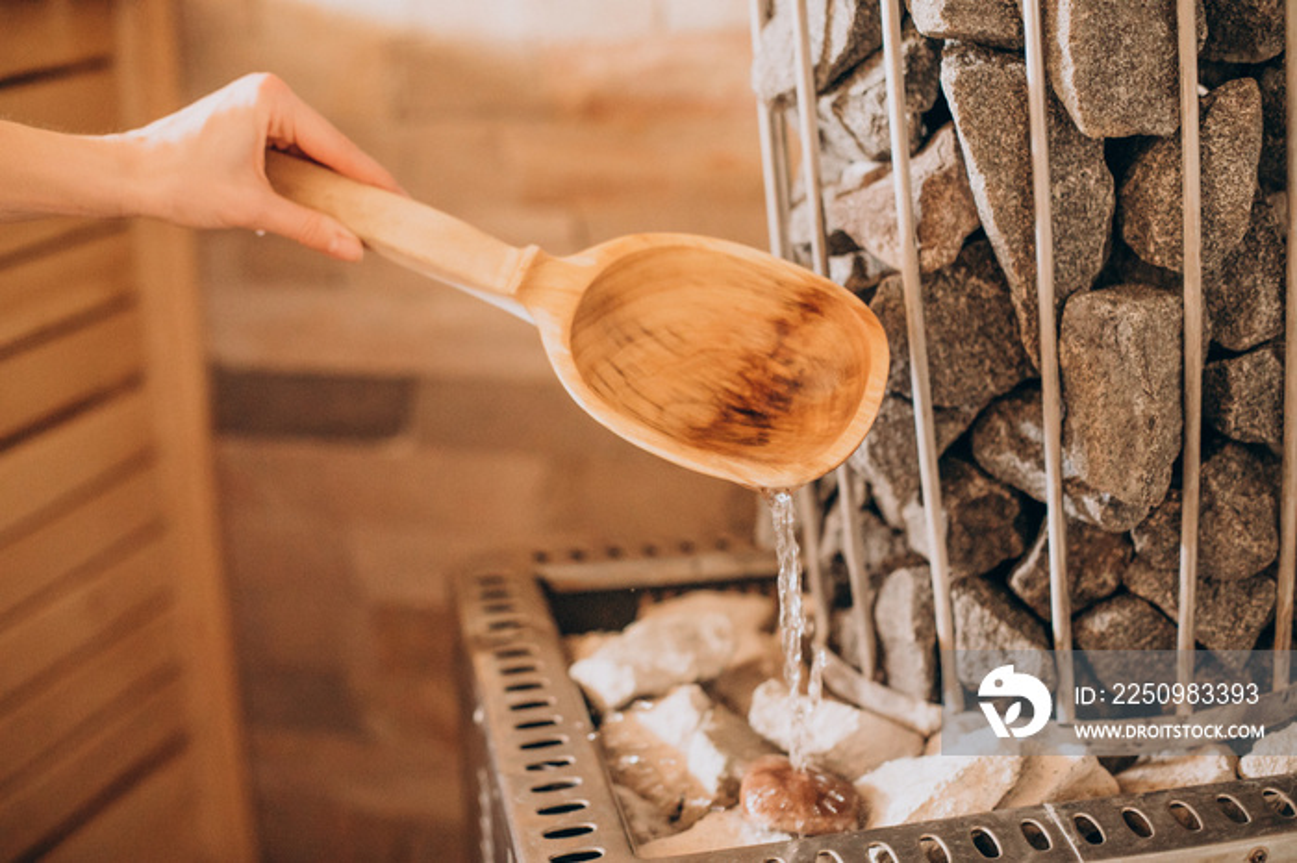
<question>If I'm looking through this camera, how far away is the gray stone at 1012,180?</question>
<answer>99.7 centimetres.</answer>
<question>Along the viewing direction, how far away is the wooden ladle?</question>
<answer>108.7 centimetres.</answer>
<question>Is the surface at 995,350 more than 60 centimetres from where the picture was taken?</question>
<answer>Yes.</answer>
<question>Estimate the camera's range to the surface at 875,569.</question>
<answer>114.7 centimetres.</answer>
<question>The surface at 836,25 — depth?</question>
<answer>103.8 centimetres.</answer>
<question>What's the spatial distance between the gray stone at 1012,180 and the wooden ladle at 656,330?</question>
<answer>22.3 centimetres.</answer>
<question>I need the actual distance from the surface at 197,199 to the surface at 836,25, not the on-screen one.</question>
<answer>37.8 centimetres.</answer>
